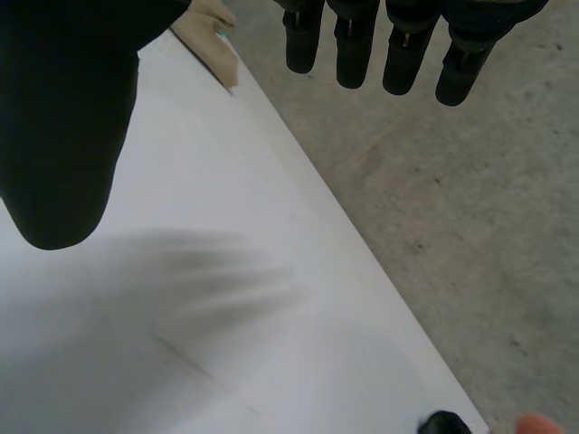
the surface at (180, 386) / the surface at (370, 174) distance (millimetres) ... 561
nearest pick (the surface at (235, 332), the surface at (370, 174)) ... surface at (235, 332)
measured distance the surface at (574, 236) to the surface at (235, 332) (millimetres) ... 535
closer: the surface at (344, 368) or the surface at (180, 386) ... surface at (180, 386)
